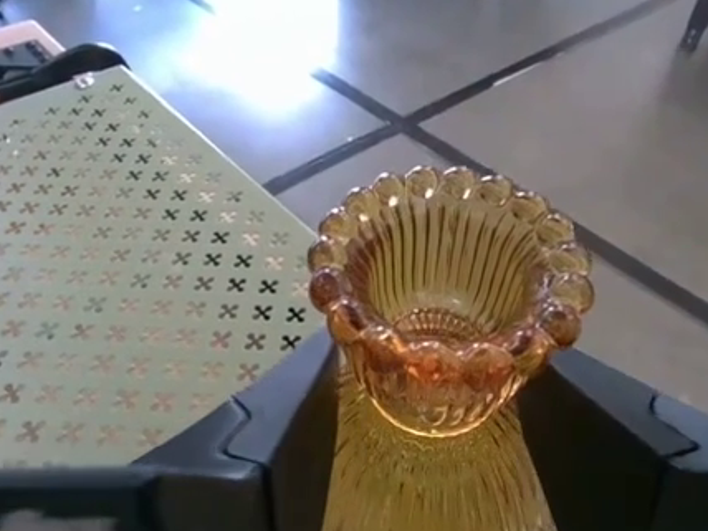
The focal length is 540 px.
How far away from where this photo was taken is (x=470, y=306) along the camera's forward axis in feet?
0.32

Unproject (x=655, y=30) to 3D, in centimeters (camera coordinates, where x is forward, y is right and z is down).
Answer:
(245.7, 143.1, -111.5)

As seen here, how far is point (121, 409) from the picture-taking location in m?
0.16

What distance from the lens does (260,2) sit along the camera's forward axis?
8.947ft

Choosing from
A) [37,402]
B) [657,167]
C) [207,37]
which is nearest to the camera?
[37,402]

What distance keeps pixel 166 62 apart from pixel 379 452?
2524mm

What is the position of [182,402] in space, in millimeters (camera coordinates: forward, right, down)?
(160, -50, 40)

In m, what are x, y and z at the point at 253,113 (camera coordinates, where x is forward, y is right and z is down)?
(2.045, -0.372, -0.571)

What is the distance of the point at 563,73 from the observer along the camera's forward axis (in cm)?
221.3

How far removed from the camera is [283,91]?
214.3 centimetres

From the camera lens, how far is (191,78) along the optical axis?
7.327 ft

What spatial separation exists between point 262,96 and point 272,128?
230mm

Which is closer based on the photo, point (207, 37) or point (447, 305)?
point (447, 305)

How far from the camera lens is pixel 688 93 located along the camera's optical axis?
209.4cm

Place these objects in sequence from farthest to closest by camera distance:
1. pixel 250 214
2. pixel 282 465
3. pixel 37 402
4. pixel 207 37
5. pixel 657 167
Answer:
1. pixel 207 37
2. pixel 657 167
3. pixel 250 214
4. pixel 37 402
5. pixel 282 465

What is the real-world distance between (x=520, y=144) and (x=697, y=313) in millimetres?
823

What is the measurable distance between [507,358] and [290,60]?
7.991ft

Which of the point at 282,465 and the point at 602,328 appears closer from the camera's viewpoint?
the point at 282,465

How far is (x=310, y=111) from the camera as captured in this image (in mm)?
2047

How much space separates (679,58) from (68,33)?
9.010 feet

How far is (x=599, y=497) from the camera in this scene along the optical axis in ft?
0.23

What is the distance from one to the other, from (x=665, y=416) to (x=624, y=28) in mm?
2951

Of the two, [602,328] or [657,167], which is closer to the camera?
[602,328]
